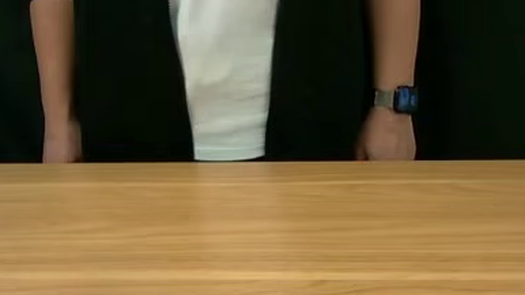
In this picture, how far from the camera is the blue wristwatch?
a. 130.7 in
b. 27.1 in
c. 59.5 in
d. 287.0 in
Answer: b
